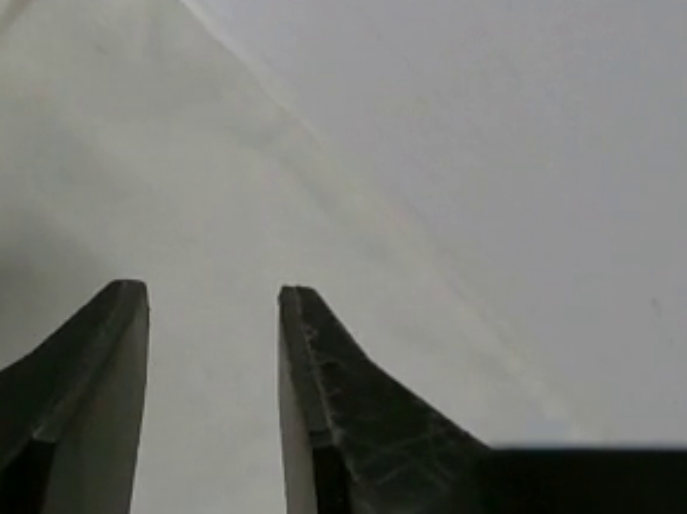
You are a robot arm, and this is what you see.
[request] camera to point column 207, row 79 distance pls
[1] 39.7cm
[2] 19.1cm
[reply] [2]
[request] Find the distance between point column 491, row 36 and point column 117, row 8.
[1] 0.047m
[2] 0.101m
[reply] [2]
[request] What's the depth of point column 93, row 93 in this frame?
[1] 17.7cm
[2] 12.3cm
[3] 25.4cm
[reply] [1]
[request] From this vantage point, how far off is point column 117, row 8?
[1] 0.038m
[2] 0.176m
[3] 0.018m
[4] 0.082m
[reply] [2]
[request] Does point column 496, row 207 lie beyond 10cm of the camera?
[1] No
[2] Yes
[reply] [2]
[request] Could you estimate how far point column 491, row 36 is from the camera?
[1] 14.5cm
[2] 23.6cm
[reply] [2]
